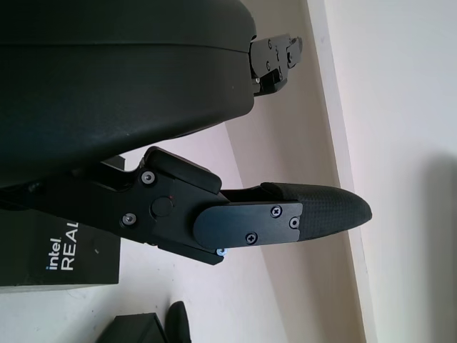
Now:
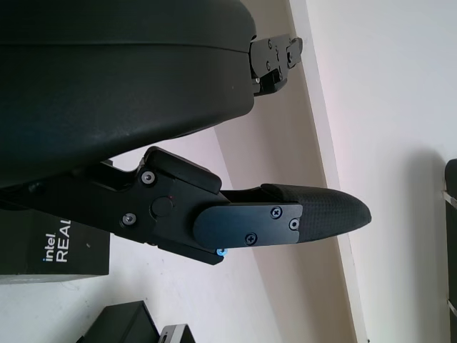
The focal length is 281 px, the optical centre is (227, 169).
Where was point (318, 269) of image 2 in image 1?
[329, 274]
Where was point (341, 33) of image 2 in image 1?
[358, 29]
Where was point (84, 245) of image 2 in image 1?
[92, 251]
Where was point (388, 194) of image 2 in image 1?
[404, 197]
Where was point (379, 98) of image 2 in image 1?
[397, 97]
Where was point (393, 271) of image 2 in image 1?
[408, 277]
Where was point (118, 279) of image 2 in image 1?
[127, 287]
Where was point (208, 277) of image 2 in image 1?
[219, 283]
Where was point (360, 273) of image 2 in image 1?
[374, 279]
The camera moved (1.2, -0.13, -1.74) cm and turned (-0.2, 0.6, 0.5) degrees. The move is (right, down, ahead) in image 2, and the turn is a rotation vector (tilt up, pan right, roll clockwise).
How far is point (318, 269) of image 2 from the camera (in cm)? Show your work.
Match in image 1: (329, 274)
Lens distortion: small
Without the rotation = (329, 274) rotated by (0.2, -0.6, -0.5) degrees = (326, 272)
Disparity in x = 326 - 318 = 8 px, too small to triangulate
Depth ≈ 55.2 cm
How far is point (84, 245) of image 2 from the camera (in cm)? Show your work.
Match in image 1: (92, 251)
Lens distortion: small
Without the rotation = (92, 251) rotated by (0.2, -0.6, -0.5) degrees = (89, 252)
Disparity in y = 252 - 245 = 7 px, too small to triangulate
Depth ≈ 17.1 cm
